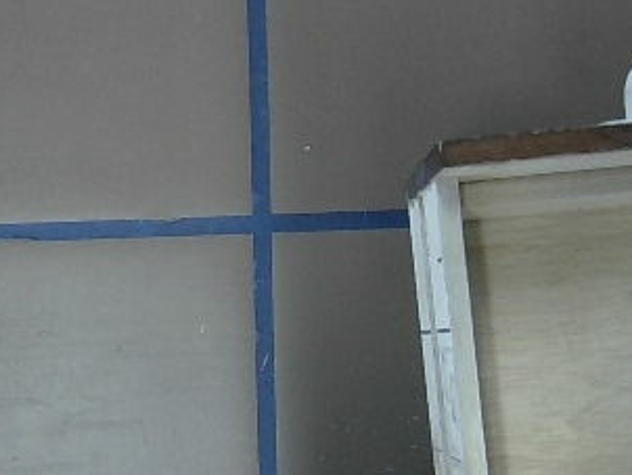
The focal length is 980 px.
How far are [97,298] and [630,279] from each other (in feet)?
0.854

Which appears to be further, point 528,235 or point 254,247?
point 254,247

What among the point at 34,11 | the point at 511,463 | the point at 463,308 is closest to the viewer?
the point at 463,308

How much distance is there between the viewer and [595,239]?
0.418 m

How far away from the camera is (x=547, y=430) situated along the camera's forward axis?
0.406 meters

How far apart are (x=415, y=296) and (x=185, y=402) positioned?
5.26 inches

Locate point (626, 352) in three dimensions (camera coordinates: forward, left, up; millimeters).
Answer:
(412, -126, -48)

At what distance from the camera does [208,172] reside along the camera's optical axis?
20.16 inches

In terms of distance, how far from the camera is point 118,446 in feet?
1.674

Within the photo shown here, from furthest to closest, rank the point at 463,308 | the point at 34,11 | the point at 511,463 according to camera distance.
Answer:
the point at 34,11
the point at 511,463
the point at 463,308

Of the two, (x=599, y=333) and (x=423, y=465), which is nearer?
(x=599, y=333)

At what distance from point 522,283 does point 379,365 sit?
127 millimetres

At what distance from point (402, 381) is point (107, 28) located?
0.240m

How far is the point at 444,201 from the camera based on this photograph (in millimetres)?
366

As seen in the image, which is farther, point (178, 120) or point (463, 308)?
point (178, 120)

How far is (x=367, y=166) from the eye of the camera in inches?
20.40

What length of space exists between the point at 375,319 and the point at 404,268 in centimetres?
3.0

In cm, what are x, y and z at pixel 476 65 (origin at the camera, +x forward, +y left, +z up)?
(52.1, -8.0, 8.7)

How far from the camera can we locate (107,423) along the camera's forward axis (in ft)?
1.672

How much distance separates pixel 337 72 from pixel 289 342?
141 mm

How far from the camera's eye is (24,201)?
1.658 feet

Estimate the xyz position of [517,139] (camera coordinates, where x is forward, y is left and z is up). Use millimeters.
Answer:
(351, -69, 33)

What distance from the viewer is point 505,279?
41.3cm
